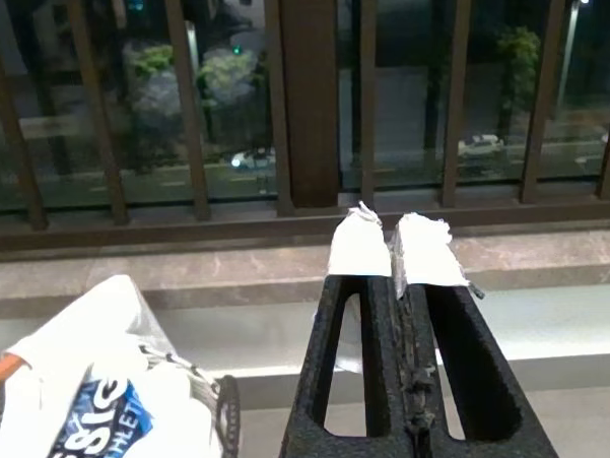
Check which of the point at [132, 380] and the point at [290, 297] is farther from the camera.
point at [290, 297]
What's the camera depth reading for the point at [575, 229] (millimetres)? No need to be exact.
1019
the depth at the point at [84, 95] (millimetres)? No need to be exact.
948
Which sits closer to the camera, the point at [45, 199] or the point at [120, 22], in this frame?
point at [120, 22]
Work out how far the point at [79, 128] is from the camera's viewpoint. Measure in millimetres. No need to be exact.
979
